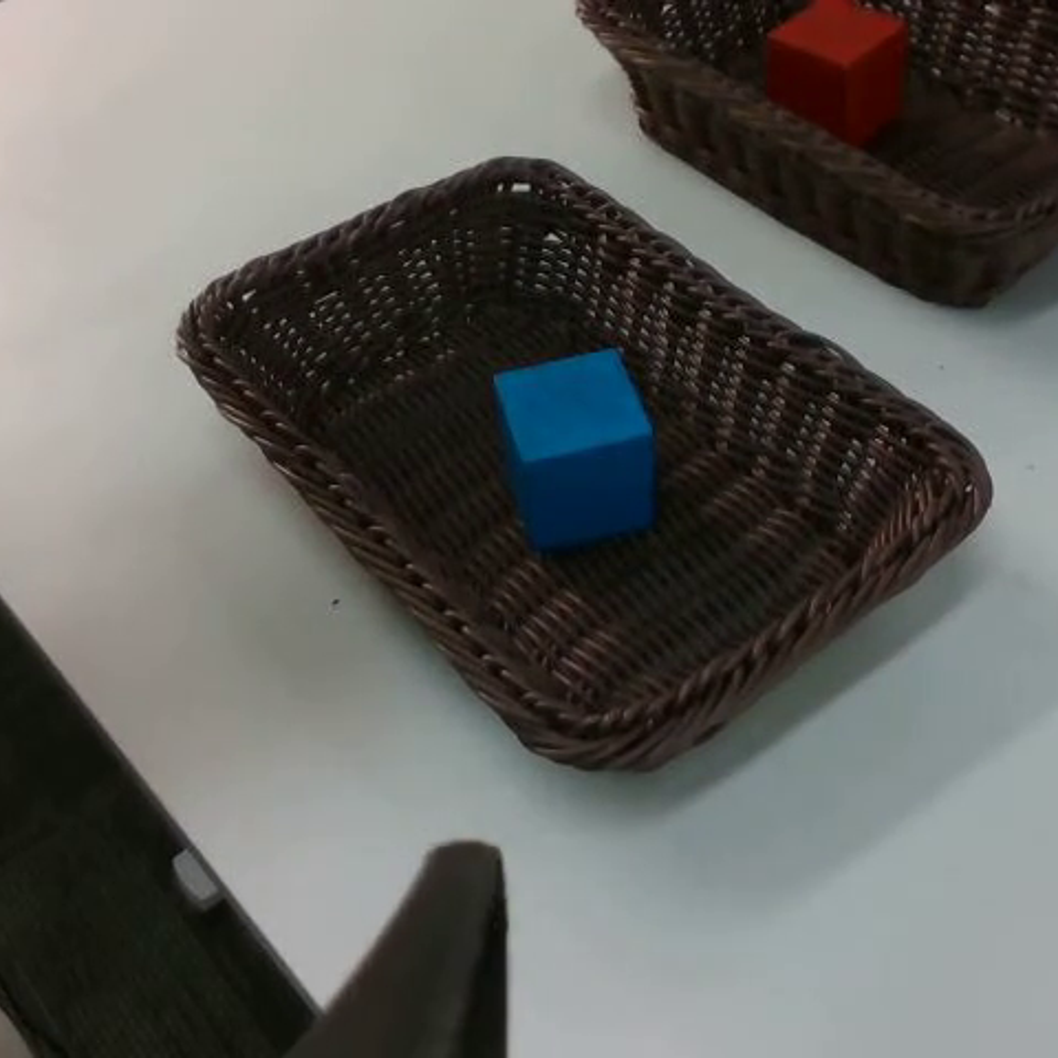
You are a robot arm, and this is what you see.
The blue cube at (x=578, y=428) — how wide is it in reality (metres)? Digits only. 0.054
